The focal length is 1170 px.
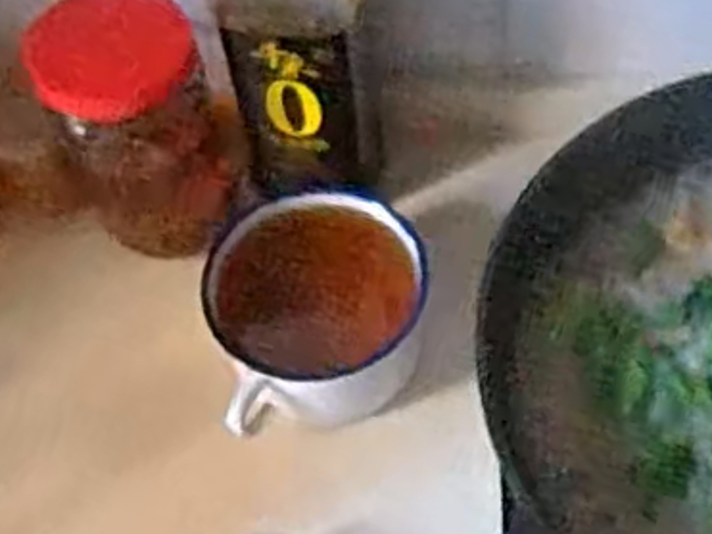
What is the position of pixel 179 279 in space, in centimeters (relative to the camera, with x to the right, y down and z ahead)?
(-11.6, 1.0, 78.7)

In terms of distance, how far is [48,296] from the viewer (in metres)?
0.80

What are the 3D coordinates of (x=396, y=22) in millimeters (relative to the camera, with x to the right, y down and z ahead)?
(26, -148, 739)

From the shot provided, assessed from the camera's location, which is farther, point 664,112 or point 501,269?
point 664,112

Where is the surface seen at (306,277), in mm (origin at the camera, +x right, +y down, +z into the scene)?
(-30, 8, 722)

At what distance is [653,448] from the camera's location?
1.916ft

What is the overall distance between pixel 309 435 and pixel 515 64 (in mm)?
278

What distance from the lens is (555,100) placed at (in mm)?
806

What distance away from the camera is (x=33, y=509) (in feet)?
2.49

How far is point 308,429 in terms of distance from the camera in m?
0.74

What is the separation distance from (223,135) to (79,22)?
111mm

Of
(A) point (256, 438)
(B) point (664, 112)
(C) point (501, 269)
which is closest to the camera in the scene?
(C) point (501, 269)

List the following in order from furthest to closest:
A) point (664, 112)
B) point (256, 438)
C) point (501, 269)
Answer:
point (256, 438) → point (664, 112) → point (501, 269)

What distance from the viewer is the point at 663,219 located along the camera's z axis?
0.66 m

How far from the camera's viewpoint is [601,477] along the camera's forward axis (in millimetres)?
574

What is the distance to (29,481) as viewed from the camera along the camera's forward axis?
76.6cm

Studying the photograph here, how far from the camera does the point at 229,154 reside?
767 millimetres

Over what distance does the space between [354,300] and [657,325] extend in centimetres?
19.2

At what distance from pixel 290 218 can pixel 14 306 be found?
0.718ft

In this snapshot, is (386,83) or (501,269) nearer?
(501,269)

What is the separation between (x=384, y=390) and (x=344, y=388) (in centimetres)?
2.8

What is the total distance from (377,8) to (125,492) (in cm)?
34.3
